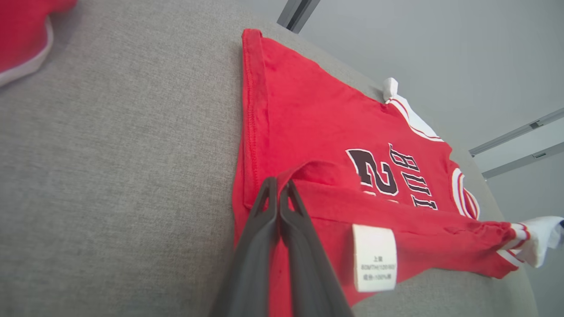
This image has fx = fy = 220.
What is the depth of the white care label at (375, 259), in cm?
10.7
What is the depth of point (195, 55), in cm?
19.0
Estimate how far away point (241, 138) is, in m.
0.168
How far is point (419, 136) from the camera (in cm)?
34.8
